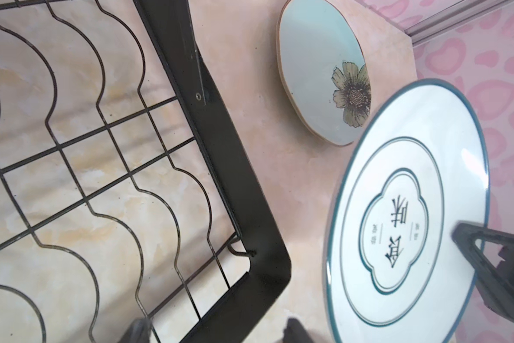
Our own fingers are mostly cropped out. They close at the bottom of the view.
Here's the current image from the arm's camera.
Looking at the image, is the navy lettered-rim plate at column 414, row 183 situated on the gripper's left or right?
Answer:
right
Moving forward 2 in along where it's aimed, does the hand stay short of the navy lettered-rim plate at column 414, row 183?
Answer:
yes
